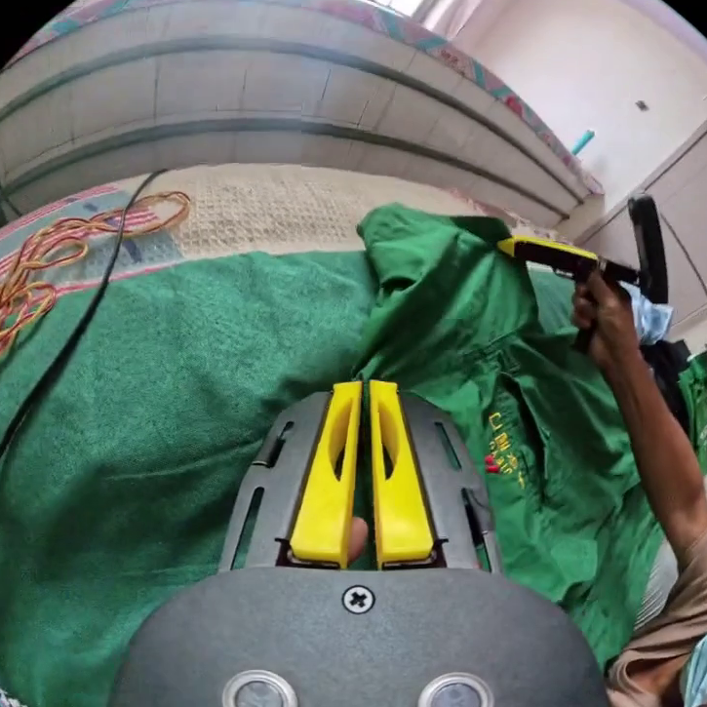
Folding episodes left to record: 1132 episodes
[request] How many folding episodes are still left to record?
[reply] 1132 episodes
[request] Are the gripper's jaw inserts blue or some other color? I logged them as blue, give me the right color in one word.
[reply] Yellow
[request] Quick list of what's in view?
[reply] Gripper, green cloth and garment, woven mat, orange cord, black cable, person's arm holding a tool, wall
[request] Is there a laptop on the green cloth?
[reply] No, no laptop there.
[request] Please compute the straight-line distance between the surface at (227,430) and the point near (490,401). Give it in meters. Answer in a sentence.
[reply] The distance is about 0.256 meters.
